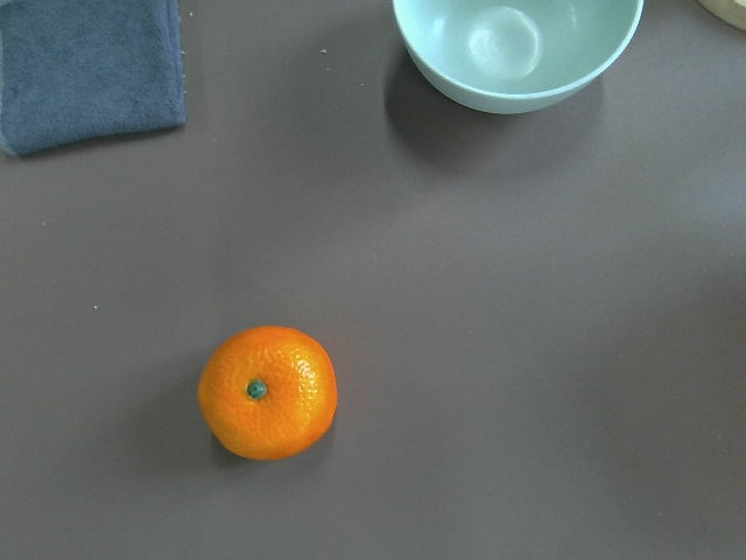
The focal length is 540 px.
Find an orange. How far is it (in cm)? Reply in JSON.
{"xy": [268, 384], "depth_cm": 26.9}
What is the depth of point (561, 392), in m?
0.310
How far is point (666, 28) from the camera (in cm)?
34.3
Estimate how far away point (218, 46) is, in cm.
36.5
